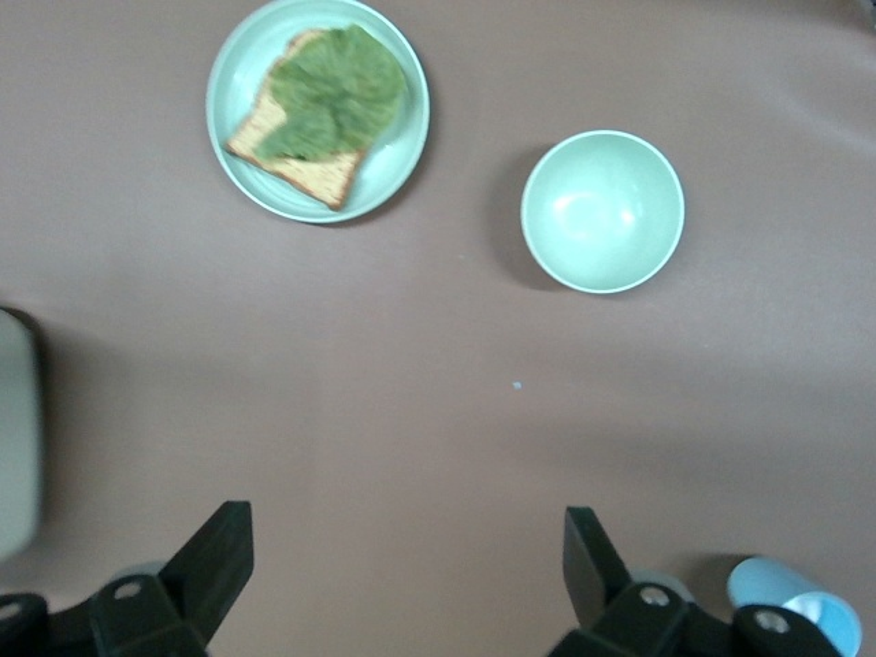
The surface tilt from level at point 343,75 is 4 degrees.
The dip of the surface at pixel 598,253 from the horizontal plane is 14 degrees.
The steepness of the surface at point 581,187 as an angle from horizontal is 20 degrees.
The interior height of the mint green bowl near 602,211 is 4.0cm.
